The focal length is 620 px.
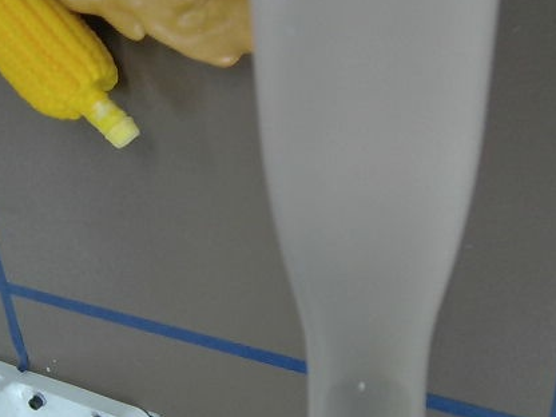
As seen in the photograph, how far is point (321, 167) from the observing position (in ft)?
0.42

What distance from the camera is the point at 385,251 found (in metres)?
0.13

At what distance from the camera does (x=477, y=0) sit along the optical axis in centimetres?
13.4

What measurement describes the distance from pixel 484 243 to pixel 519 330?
0.05 meters

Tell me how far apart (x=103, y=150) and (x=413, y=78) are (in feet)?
0.92

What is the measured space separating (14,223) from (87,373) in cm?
12.6

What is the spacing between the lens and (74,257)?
426mm

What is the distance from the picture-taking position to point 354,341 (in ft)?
0.44

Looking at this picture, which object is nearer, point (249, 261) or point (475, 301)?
point (475, 301)

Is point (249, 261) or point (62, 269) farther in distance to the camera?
point (62, 269)

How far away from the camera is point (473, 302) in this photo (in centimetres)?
30.2

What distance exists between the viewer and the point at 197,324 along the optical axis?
1.305 ft

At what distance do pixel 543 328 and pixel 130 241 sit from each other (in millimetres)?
247

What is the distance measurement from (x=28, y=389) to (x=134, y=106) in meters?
0.27

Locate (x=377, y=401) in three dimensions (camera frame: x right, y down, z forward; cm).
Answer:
(2.2, 4.3, 13.5)

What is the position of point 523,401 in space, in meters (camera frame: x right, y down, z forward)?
(0.127, 0.100, 0.311)

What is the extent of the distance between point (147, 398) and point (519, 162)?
1.044 feet

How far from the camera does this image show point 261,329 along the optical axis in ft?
1.23

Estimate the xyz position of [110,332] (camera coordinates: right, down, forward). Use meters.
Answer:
(-0.118, 0.088, 0.441)

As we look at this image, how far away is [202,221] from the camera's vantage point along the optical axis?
0.36 meters

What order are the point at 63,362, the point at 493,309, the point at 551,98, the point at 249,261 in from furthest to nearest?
the point at 63,362, the point at 249,261, the point at 493,309, the point at 551,98

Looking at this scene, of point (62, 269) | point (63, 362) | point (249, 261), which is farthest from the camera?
point (63, 362)

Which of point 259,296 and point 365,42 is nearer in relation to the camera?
point 365,42
